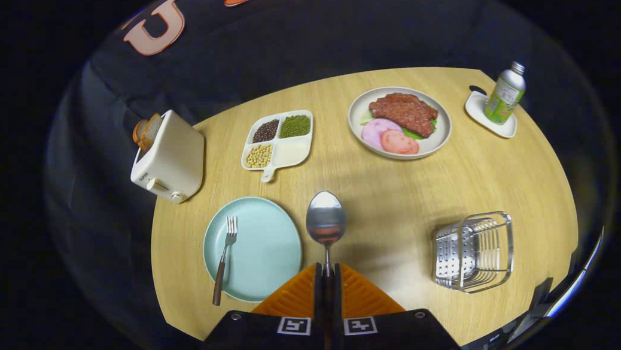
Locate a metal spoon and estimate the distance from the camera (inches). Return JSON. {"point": [326, 220], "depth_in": 6}
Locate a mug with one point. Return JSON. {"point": null}
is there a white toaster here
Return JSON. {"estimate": true}
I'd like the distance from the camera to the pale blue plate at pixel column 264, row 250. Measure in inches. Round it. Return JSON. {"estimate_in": 12}
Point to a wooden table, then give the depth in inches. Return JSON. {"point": [395, 202], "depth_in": 11}
